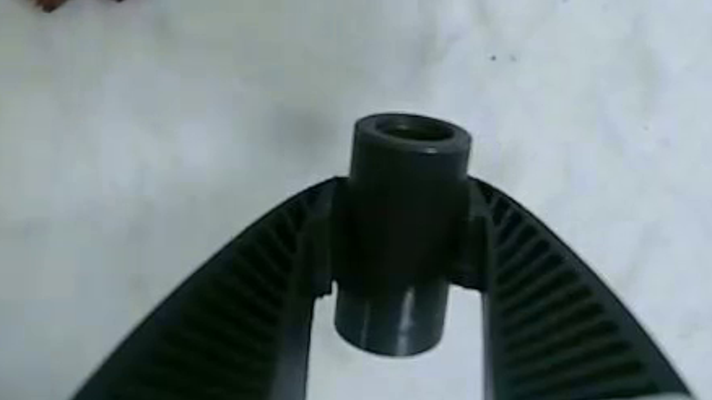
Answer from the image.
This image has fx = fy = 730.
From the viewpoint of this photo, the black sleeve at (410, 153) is 0.116m away.
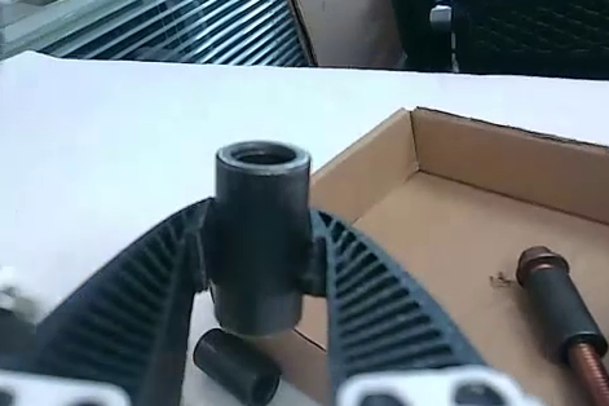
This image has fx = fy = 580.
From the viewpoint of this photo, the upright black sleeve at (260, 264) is 0.112m away.
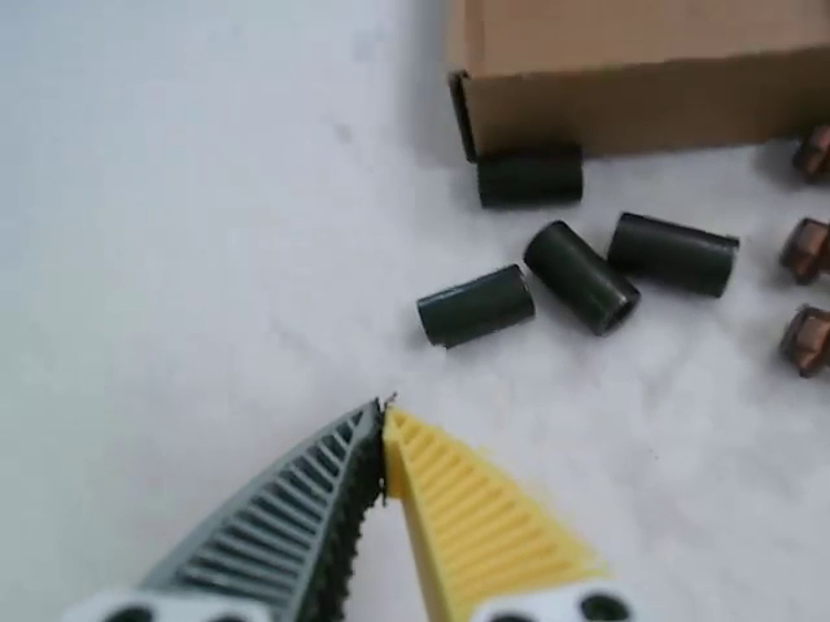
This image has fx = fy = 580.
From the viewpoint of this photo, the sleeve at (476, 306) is 0.177m away.
